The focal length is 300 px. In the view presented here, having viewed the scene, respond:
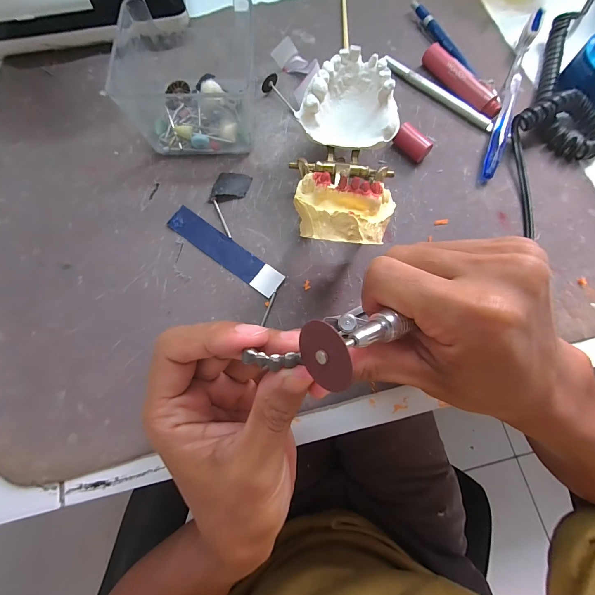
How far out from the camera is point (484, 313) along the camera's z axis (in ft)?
0.35

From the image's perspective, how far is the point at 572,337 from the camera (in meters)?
0.22

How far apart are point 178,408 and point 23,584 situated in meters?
0.60

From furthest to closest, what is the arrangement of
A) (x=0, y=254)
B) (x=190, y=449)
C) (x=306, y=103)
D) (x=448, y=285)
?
(x=0, y=254) → (x=306, y=103) → (x=190, y=449) → (x=448, y=285)

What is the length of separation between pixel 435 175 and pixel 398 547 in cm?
41.0

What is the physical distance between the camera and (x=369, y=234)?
16.4 cm

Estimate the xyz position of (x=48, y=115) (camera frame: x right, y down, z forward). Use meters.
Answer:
(-0.222, -0.162, 0.264)

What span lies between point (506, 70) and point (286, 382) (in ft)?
1.18

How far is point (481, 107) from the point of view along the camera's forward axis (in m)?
0.26

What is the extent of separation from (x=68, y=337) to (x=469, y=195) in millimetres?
328

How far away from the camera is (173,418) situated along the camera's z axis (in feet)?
0.45

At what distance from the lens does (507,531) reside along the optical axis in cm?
79.9

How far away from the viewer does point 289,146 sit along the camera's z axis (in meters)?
0.26

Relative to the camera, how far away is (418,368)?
0.14 metres

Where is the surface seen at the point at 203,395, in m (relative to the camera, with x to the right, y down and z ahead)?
(-0.047, 0.049, 0.149)

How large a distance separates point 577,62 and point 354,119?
0.22 m

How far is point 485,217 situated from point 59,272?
1.107 feet

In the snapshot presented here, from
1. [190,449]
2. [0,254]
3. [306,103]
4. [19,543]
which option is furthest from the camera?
[19,543]

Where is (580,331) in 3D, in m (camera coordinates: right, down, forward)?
(0.204, 0.025, 0.215)

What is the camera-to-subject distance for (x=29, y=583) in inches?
17.89

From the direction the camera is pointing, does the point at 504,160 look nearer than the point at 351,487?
Yes

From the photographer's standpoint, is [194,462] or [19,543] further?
[19,543]

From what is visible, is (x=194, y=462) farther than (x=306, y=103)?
No
